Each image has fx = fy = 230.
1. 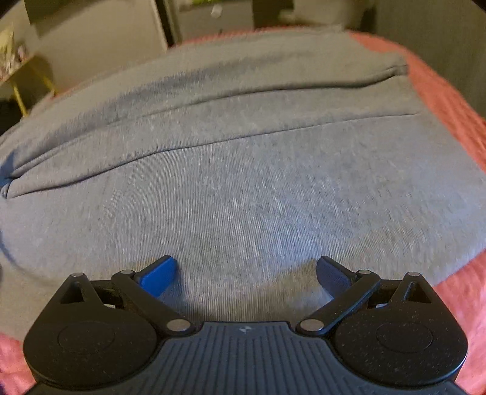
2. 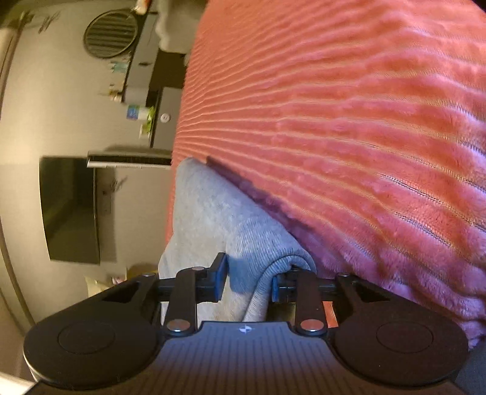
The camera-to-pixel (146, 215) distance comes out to two hundred seven centimetres.
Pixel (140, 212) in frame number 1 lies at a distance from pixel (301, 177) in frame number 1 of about fifteen centimetres.
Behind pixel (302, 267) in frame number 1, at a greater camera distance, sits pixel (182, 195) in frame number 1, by four centimetres.
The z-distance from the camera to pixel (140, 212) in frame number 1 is eighteen centimetres.
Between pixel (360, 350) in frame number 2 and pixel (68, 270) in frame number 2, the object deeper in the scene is pixel (68, 270) in frame number 2.
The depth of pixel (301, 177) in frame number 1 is nineteen centimetres.
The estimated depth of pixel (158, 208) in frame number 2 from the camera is two hundred ten centimetres.
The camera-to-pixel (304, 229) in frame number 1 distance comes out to seventeen centimetres.
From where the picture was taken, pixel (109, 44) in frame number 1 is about one hundred twenty-three centimetres away.
